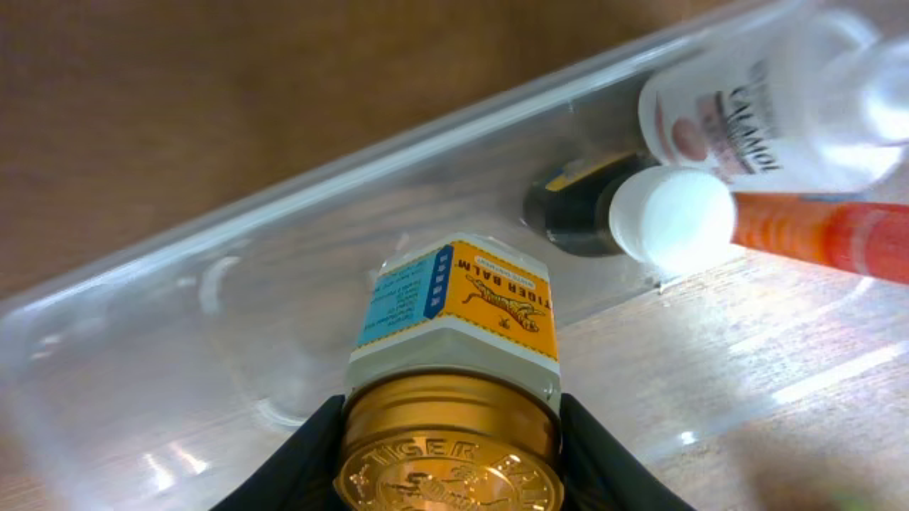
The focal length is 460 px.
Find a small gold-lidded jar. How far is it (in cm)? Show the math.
Location: (449, 447)
Edge pixels: (344, 442), (558, 442)
Apparent size = 558 - 344 = 214 px
Real size ~ 3.4 cm
Distance from the camera = focal length * real size / apparent size = 460 * 3.4 / 214 = 7.3 cm
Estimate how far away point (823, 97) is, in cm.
13.7
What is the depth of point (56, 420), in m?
0.245
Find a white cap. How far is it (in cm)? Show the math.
Location: (673, 205)
Edge pixels: (659, 267), (684, 167)
Apparent size = sqrt((684 - 659)**2 + (267 - 167)**2) = 103 px
Real size ~ 3.0 cm
Distance from the camera = focal length * real size / apparent size = 460 * 3.0 / 103 = 13.4 cm
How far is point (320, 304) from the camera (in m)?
0.245
